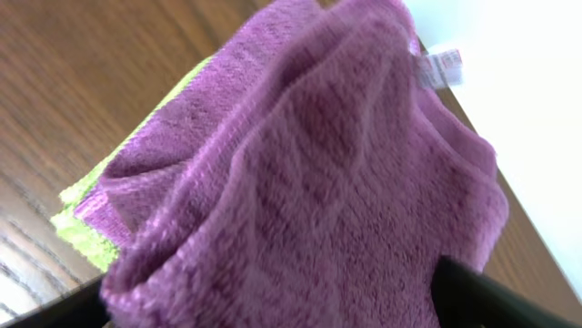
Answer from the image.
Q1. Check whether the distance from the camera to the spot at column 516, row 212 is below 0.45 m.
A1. yep

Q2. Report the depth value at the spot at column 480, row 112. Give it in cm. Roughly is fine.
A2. Roughly 26 cm from the viewpoint.

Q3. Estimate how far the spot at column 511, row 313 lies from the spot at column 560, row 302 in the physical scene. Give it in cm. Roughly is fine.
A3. Around 34 cm, point to point.

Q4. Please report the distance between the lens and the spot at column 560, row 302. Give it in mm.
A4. That's 293 mm.

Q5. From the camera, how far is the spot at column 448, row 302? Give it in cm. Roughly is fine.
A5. Maybe 8 cm.

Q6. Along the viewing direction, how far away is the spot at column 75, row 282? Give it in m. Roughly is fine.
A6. 0.14 m or so.

